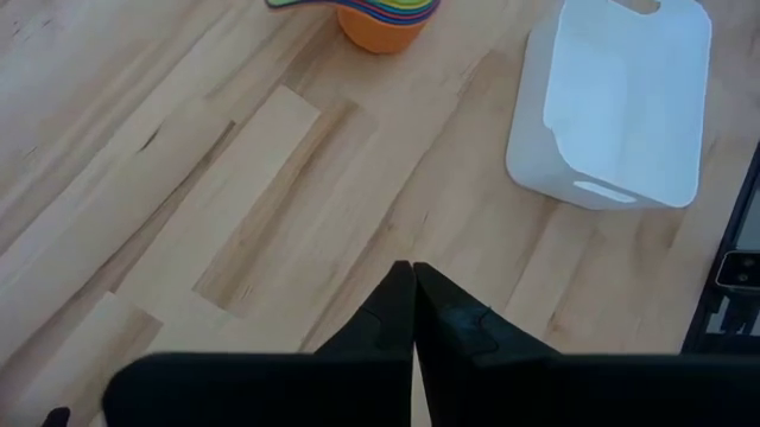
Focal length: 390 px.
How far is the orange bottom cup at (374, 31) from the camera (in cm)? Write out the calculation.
True size ≈ 6.2 cm
Edges: (341, 26), (413, 39)
Apparent size = √((413 - 341)² + (39 - 26)²) = 73 px
Depth = focal length · true size / apparent size = 390 · 6.2 / 73 = 33.1 cm
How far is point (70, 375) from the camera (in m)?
0.26
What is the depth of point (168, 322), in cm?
27.7
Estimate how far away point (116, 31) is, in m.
0.29
